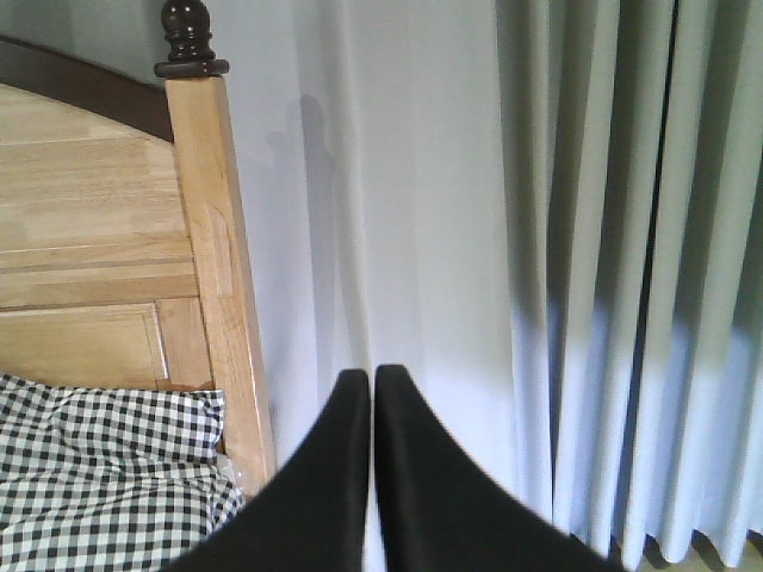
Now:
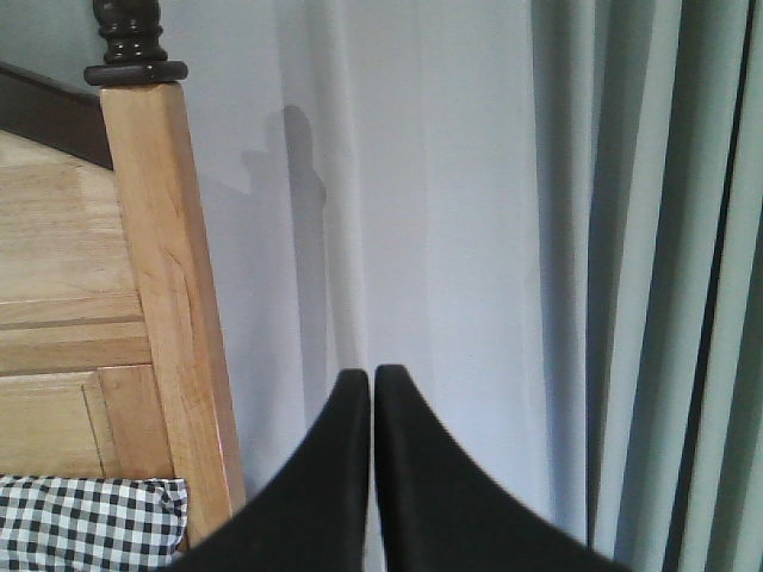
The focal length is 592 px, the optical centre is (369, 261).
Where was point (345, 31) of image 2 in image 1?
[350, 36]
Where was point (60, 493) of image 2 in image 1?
[124, 400]
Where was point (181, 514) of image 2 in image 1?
[219, 418]
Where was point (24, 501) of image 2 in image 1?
[97, 404]
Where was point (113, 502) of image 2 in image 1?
[167, 406]
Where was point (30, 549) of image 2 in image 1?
[103, 439]
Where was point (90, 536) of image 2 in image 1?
[149, 431]
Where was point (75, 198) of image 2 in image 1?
[143, 164]
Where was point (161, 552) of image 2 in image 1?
[204, 446]
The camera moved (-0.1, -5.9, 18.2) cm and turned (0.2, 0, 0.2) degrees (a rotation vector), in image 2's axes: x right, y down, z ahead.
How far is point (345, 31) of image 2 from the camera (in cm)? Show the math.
In image 1: (350, 36)
Lens distortion: small
Corrected for the turn = (350, 36) rotated by (-0.2, 0, -0.2) degrees = (349, 38)
Shift in y = 38 − 31 = 7 px, too small to triangulate
Depth by eye ≈ 67.7 cm
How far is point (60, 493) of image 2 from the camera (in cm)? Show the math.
In image 1: (124, 400)
Lens distortion: small
Corrected for the turn = (124, 400) rotated by (-0.2, 0, -0.2) degrees = (124, 403)
Shift in y = 403 − 493 = -90 px
Pixels from centre = 403 − 261 = 142 px
Depth = (focal length × move down − pixels from centre × move ahead) ÷ shift = (592 × (-5.9) − 142 × 18.2) ÷ (-90) = (-3492.8 − 2584.4) ÷ (-90) = -6077.2 ÷ (-90) = 67.5 cm
